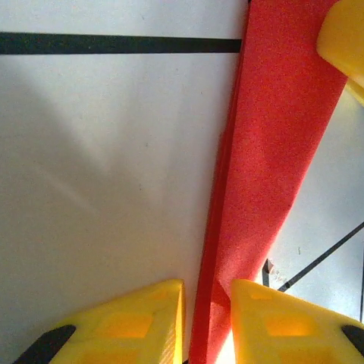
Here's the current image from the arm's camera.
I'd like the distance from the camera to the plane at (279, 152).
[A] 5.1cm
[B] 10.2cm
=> [B]
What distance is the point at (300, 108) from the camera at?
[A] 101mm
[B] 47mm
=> [A]
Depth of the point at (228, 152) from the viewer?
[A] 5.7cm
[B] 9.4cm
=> [B]
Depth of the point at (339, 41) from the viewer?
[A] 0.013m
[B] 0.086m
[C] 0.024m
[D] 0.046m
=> [B]
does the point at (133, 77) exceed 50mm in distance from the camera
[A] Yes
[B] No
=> [A]
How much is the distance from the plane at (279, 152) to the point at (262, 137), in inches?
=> 0.4in.
